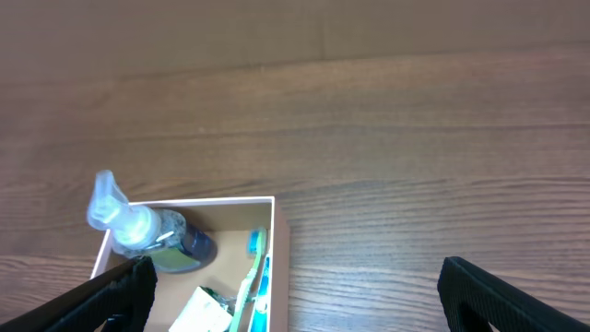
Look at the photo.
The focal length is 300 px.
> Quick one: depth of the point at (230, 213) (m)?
0.351m
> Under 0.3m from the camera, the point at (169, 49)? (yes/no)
No
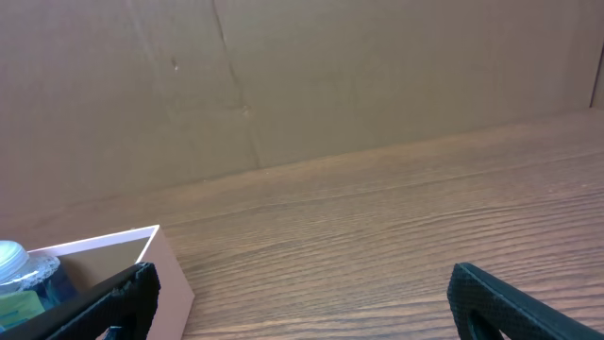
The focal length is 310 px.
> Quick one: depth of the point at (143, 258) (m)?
0.269m
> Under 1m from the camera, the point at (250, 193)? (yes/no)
Yes
